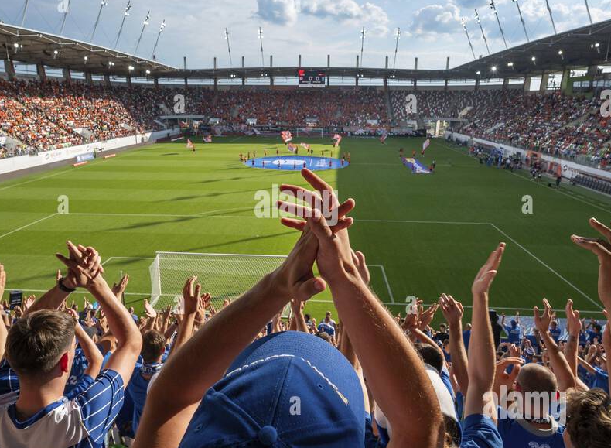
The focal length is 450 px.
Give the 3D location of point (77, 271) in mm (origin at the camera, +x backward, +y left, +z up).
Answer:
(-3108, 1615, -343)

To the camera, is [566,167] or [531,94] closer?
[566,167]

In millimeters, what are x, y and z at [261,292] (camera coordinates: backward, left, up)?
(-1757, 179, -276)

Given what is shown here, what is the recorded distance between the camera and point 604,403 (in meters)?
2.38

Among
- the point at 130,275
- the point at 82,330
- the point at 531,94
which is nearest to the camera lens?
the point at 82,330

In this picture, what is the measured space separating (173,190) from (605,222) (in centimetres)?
2828

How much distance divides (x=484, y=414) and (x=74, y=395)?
261 centimetres

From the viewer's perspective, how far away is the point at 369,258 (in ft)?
68.7

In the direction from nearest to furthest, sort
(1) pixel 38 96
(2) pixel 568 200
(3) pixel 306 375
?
(3) pixel 306 375
(2) pixel 568 200
(1) pixel 38 96

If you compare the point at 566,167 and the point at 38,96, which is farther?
the point at 38,96

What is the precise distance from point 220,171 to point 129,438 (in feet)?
119

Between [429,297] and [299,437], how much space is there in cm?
1687

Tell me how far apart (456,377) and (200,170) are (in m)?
39.1

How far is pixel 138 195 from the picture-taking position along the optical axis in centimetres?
3143

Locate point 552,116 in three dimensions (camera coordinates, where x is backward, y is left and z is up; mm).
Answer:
(-57220, -30922, 13386)

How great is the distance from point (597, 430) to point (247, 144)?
62777mm

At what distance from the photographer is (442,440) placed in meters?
1.60

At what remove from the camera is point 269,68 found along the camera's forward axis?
258ft

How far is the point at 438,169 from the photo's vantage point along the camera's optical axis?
146 feet

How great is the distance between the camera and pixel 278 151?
55469 millimetres

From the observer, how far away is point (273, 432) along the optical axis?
114 centimetres

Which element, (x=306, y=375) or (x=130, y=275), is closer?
(x=306, y=375)

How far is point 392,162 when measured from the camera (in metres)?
48.4
